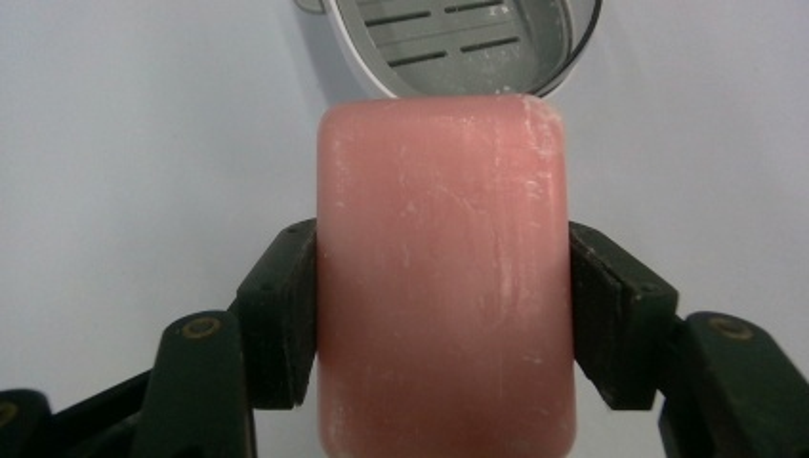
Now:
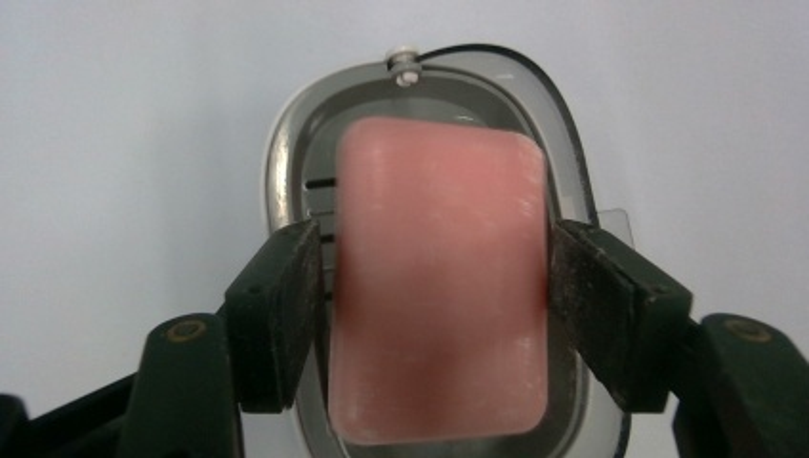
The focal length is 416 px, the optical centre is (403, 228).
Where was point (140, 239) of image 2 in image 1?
[169, 45]
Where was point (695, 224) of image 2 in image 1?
out of view
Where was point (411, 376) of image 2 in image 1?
moved
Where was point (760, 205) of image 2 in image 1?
out of view
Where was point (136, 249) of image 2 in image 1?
[167, 53]
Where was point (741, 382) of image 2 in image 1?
on the gripper
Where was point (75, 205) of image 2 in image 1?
[106, 28]
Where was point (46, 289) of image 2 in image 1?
[92, 99]
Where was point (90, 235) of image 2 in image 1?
[124, 50]
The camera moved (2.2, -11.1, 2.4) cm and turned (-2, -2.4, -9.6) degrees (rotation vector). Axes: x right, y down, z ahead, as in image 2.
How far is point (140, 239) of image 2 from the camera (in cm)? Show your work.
Same point in image 1: (169, 45)
Lens distortion: small
Without the rotation = (169, 45) rotated by (2, 2.4, 9.6) degrees = (222, -4)
Parallax in y = -4 − 239 = -243 px
Pixels from centre = -4 − 228 = -232 px
Depth = (focal length × move down − pixels from centre × move ahead) / parallax = (416 × (-11.1) − (-232) × 2.4) / (-243) = (-4617.6 − (-556.8)) / (-243) = -4060.8 / (-243) = 16.7 cm
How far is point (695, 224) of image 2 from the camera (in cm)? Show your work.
Same point in image 1: out of view, so can't triangulate
Estimated depth ≈ 15.9 cm
